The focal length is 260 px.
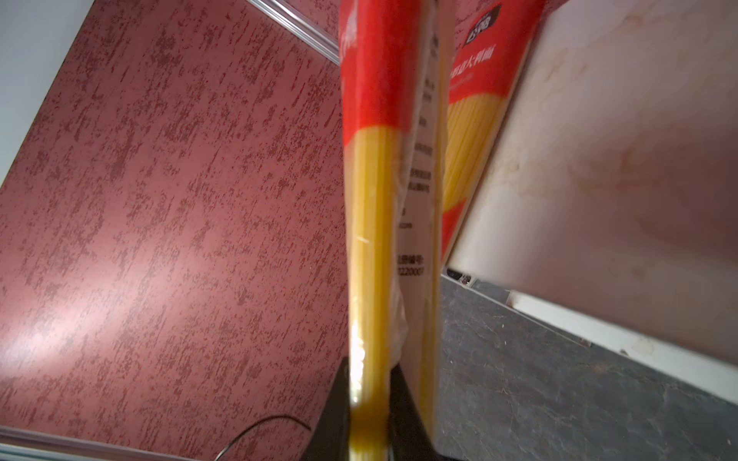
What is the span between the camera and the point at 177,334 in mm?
609

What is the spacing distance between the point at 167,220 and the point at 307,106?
0.408 metres

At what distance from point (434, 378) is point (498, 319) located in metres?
0.498

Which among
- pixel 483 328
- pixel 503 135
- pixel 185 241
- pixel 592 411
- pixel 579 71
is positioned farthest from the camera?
pixel 185 241

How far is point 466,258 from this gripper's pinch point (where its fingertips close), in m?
0.111

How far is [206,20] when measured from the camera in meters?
0.570

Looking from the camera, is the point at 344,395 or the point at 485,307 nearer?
the point at 344,395

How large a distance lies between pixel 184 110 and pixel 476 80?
62.2 centimetres

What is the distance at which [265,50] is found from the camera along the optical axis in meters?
0.608

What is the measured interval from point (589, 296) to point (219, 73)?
2.384ft

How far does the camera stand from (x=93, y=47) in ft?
1.710

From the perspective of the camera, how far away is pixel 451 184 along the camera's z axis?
196mm

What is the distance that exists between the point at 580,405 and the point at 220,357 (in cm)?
71.7

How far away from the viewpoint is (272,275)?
0.658m

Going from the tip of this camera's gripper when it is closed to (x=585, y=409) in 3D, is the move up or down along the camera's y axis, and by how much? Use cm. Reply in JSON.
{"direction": "down", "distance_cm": 17.8}

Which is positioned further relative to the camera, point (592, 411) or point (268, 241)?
point (268, 241)

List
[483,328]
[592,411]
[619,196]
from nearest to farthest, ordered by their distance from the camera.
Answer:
[619,196], [592,411], [483,328]

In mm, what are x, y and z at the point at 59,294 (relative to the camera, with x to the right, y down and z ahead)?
(-636, 132, 539)

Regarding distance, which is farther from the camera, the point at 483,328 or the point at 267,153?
the point at 267,153

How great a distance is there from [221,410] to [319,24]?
35.88 inches

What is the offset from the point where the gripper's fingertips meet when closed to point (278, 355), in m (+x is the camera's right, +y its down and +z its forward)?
(-0.226, 0.268, 0.586)

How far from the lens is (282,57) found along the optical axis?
61.9 centimetres

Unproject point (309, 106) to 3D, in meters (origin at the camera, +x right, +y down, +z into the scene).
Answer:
(-0.135, -0.278, 0.647)

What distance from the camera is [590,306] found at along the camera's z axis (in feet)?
0.341

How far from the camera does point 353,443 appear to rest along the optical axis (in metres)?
0.069

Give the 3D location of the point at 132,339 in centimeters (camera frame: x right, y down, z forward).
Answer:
(-52.4, 23.8, 58.4)

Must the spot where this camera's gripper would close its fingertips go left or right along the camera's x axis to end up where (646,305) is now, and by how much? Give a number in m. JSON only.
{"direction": "right", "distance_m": 0.097}
